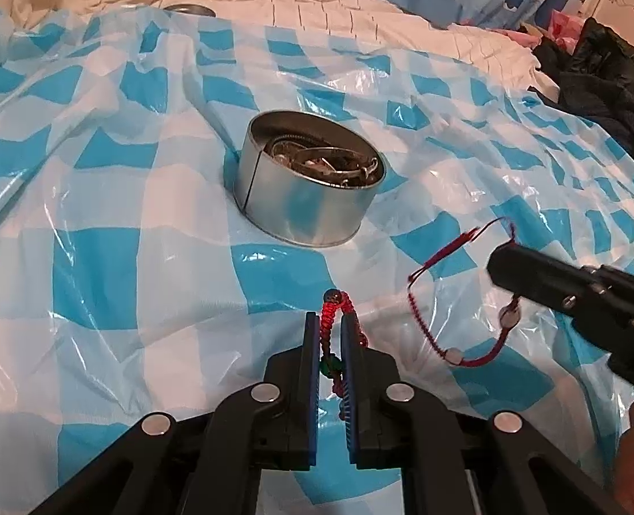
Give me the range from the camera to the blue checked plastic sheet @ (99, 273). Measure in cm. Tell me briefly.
16 cm, roughly.
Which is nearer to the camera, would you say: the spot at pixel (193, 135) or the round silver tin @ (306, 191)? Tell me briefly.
Looks like the round silver tin @ (306, 191).
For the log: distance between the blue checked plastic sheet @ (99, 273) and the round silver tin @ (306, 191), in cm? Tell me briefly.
Looks like 13 cm.
